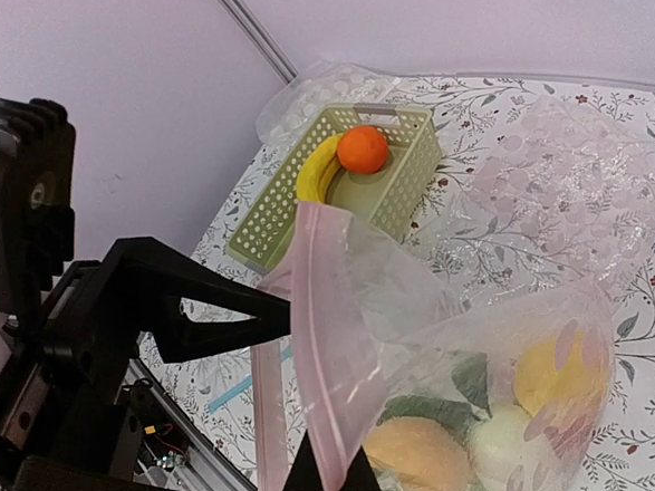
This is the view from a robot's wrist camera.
(1) Need the camera-distance difference: the point at (x=185, y=51) minus the point at (x=617, y=171). Answer in m.
Solution: 0.301 m
(2) Need the camera-distance difference: the point at (x=218, y=169) minus the point at (x=631, y=63). Answer in m.
Solution: 0.409 m
(3) Compute the norm of the vector from the point at (x=57, y=252) to the point at (x=617, y=171). Answer in m.
Solution: 0.526 m
(4) is the camera less than 0.2 m away from the point at (x=54, y=330)
Solution: Yes
(5) I'm wondering how far the point at (x=218, y=169) is from the point at (x=631, y=63). Answer in m.
Solution: 0.801 m
(6) The point at (x=57, y=252) is it farther from camera than the point at (x=626, y=188)?
Solution: No
(7) how far apart the point at (x=54, y=330) and the point at (x=626, y=188)
Answer in m.
Solution: 0.522 m
